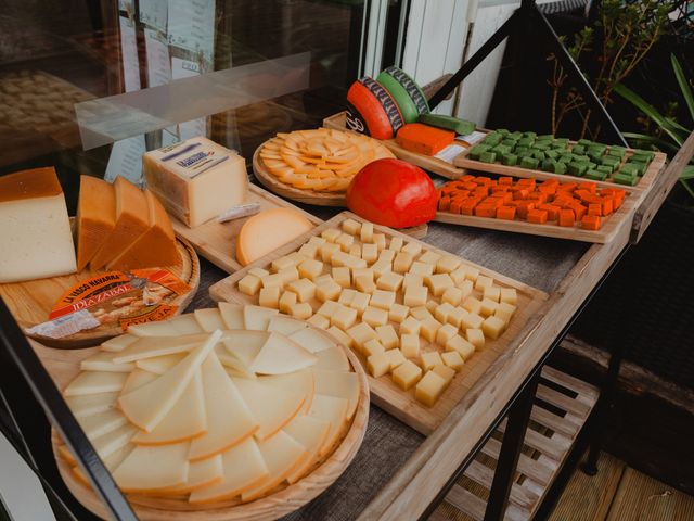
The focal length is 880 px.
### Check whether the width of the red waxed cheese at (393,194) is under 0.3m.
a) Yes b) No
a

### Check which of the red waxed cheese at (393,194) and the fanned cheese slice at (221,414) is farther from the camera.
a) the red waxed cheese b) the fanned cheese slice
a

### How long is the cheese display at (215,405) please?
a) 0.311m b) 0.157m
a

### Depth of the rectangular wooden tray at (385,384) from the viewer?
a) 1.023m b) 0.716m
a

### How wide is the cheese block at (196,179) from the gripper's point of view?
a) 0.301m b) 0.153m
b

